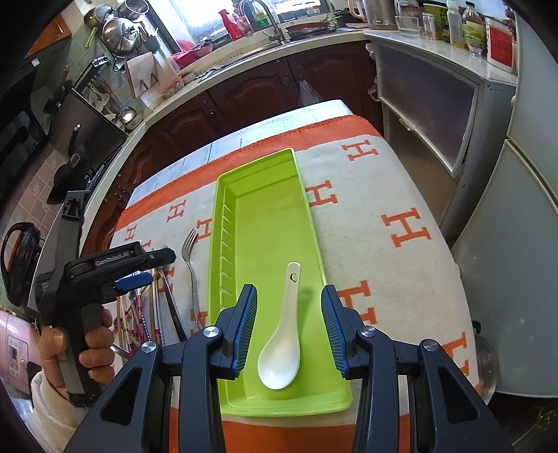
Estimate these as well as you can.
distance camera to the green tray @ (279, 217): 10.8 inches
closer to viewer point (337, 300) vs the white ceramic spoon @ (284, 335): point (337, 300)
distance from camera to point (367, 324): 7.0 inches
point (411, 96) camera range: 19.9 inches
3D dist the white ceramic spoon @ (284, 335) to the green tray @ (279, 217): 5.8 inches
